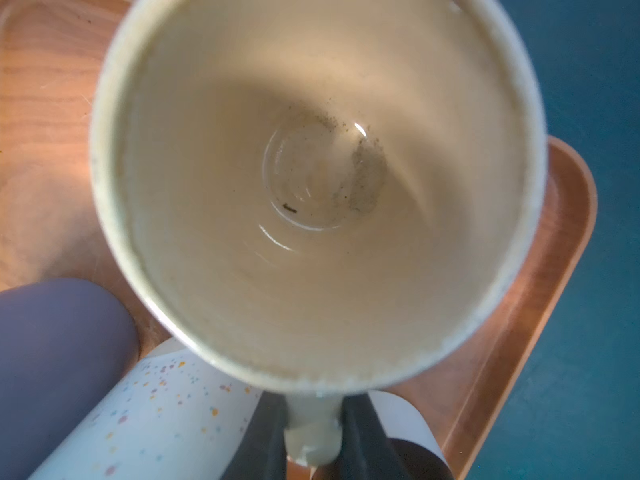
1. What's the range from the camera to point <86, 53> (centimetres)? Answer in JSON.
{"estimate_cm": 12.3}
2. Depth ordering question: point <564, 419> in front of point <291, 181> relative to the camera? Answer in JSON.
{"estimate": false}
3. Taking depth into account, what's the distance between point <569, 16> and point <462, 377> (centimetres)? Answer in JSON.
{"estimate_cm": 17.6}
4. Depth-wise, which is further back, point <586, 307> or point <569, 16>? Answer in JSON.
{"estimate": "point <586, 307>"}
5. What is the depth value of point <618, 27> (centimetres)? Answer in JSON.
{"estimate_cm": 12.3}
6. what's the real distance point <586, 307> to point <564, 419>
Give it in centimetres. Answer in JSON.
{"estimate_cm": 6.7}
7. I'd like the distance from the camera to point <462, 377>. Give it in centimetres. Answer in JSON.
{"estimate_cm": 16.4}
